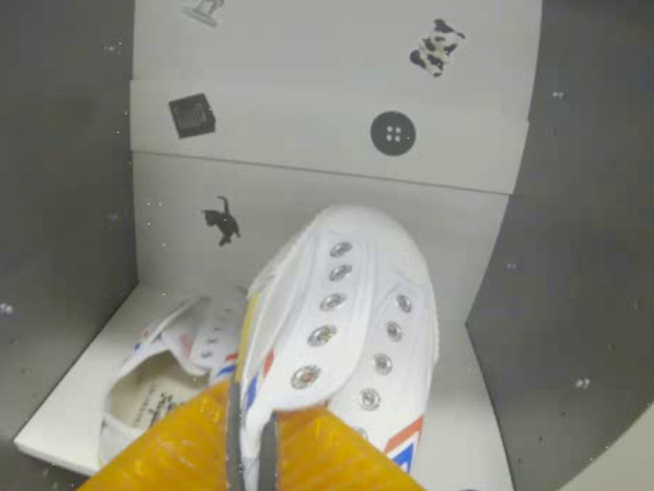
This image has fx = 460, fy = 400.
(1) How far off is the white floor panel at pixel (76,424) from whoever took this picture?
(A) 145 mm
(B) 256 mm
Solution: B
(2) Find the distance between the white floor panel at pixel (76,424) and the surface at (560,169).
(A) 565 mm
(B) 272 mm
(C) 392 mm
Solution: C
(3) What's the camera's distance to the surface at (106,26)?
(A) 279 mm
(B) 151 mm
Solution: A
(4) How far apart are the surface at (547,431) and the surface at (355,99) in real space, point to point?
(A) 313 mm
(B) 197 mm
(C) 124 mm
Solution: A
